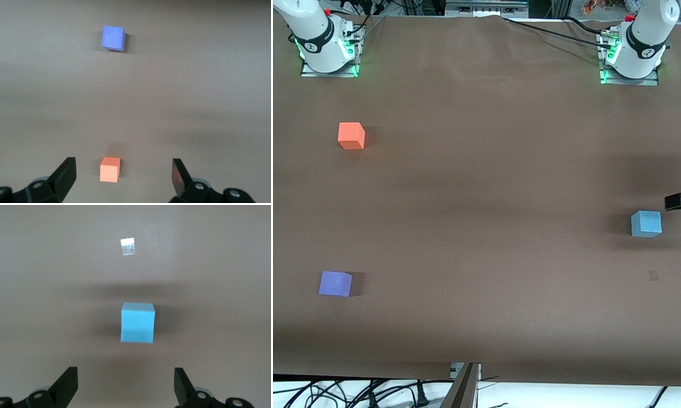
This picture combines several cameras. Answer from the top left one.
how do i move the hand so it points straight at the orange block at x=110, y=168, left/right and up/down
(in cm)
7.6 to the left, 21.9 down
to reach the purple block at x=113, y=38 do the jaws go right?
no
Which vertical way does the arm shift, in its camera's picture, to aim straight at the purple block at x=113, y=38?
up
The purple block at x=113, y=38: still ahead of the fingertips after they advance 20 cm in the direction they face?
yes
